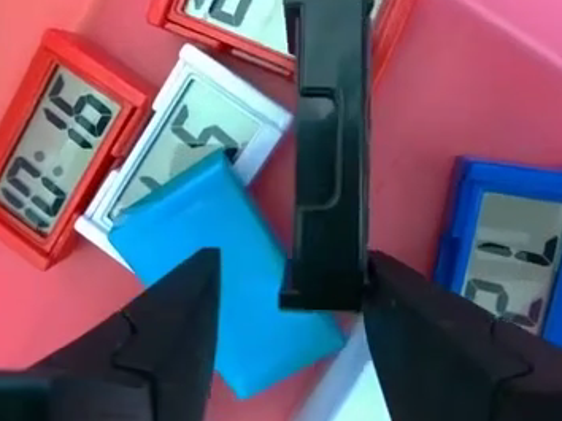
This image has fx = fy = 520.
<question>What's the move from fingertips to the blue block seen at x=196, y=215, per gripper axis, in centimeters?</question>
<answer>left: 2.1, up: 0.5, forward: 1.8</answer>
